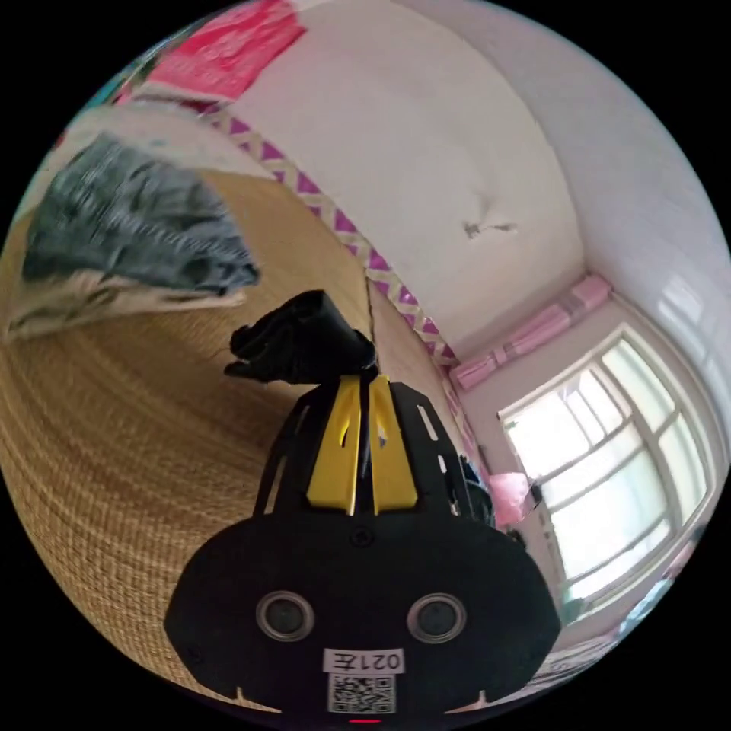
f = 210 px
Query: Pixel <523, 466> — depth?
[A] 1.1 meters
[B] 3.6 meters
[C] 0.6 meters
[D] 2.0 meters
Result: D
Query: Pixel <208, 398> — depth?
[A] 0.3 meters
[B] 1.1 meters
[C] 2.2 meters
[D] 0.5 meters
Result: A
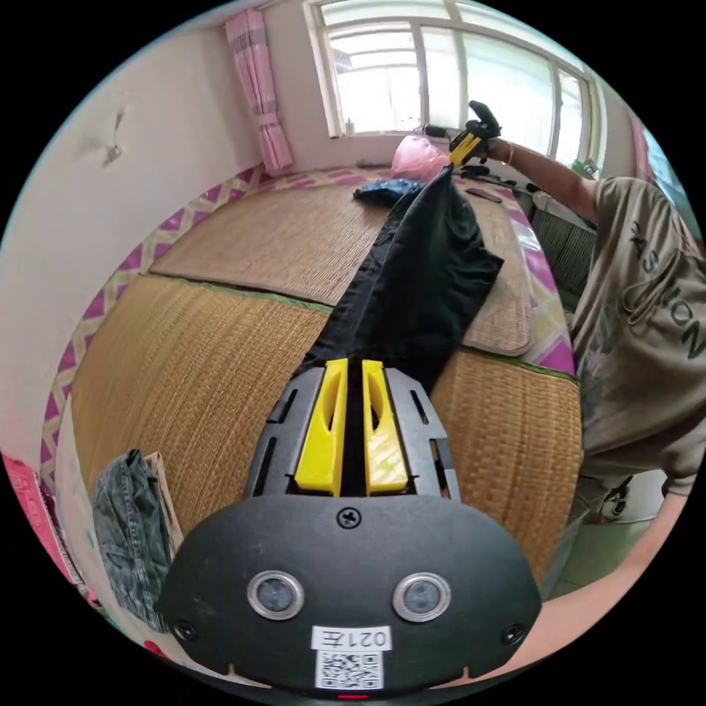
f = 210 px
Query: Pixel <463, 396> — depth?
[A] 1.2 meters
[B] 0.4 meters
[C] 2.3 meters
[D] 0.7 meters
Result: B
Query: Pixel <267, 299> — depth?
[A] 2.1 meters
[B] 1.1 meters
[C] 0.6 meters
Result: C
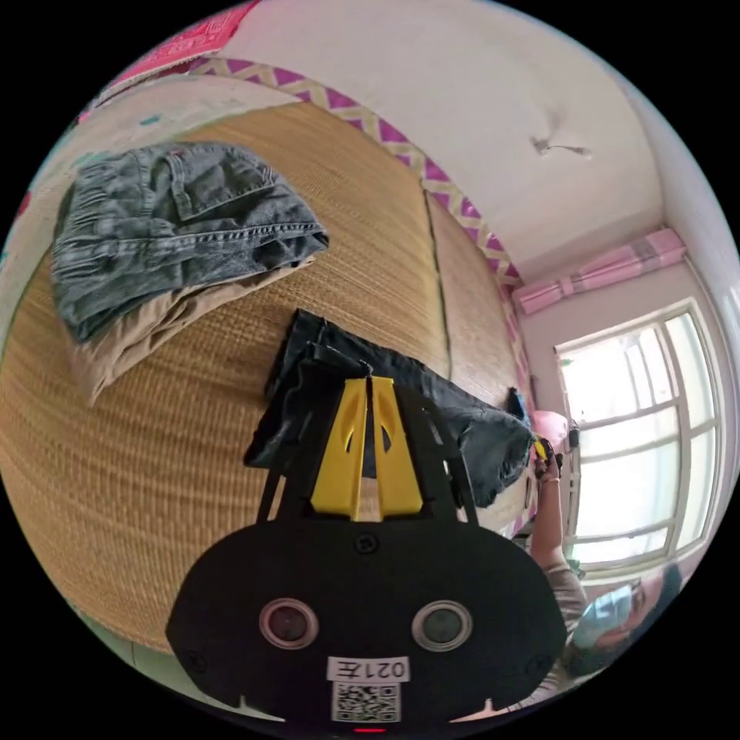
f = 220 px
Query: Pixel <523, 257> — depth?
[A] 2.2 meters
[B] 1.3 meters
Result: A
Query: Pixel <521, 280> — depth?
[A] 1.3 meters
[B] 4.6 meters
[C] 2.5 meters
Result: C
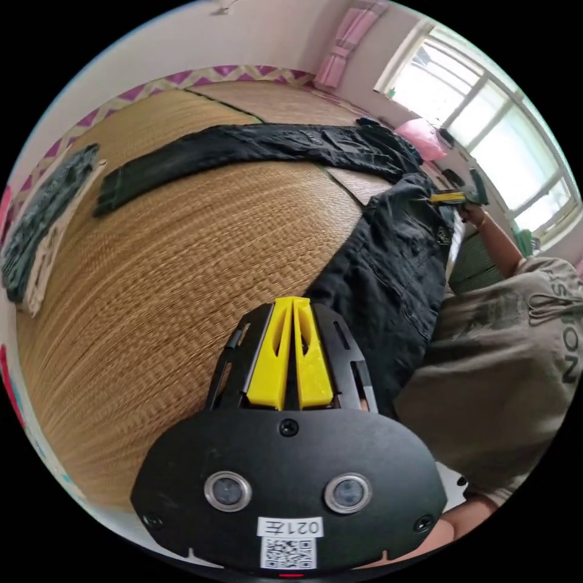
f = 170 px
Query: Pixel <279, 225> — depth?
[A] 0.2 meters
[B] 0.6 meters
[C] 0.3 meters
Result: C
Query: Pixel <381, 188> — depth?
[A] 0.5 meters
[B] 2.2 meters
[C] 1.0 meters
[D] 4.8 meters
Result: A
